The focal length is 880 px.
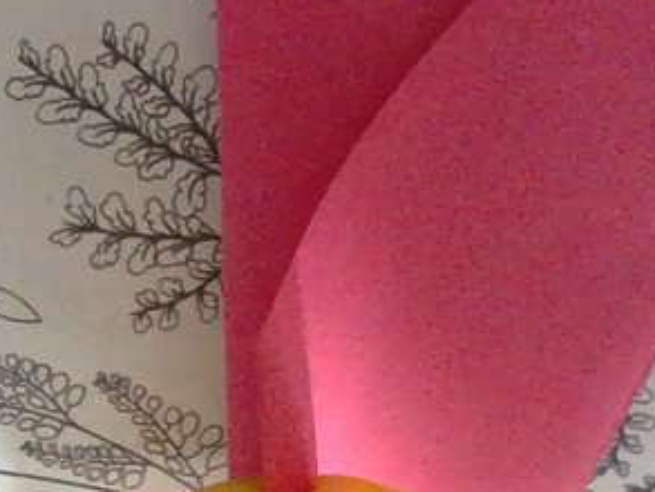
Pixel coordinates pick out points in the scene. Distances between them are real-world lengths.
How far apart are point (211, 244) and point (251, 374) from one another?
0.053ft

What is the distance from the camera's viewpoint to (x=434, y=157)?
94mm

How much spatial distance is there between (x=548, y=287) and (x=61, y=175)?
0.182 feet

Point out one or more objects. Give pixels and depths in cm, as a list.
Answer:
- paper plane [499,101]: 9.2 cm

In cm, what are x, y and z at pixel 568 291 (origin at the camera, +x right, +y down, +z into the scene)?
(2.7, 0.5, 10.1)

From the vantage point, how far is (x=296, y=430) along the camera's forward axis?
10.0 centimetres

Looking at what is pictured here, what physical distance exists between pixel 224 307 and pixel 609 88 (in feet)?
0.157

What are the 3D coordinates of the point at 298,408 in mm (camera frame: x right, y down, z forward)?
(-3, 18, 101)

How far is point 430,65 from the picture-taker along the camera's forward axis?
9.0 centimetres

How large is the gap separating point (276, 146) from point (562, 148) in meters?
0.031

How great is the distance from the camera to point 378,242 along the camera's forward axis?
0.097 m

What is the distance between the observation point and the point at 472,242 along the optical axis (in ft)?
0.320

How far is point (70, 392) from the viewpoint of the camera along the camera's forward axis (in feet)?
0.332

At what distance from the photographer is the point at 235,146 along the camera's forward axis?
0.092 m

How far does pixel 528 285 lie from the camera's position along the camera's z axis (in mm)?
100
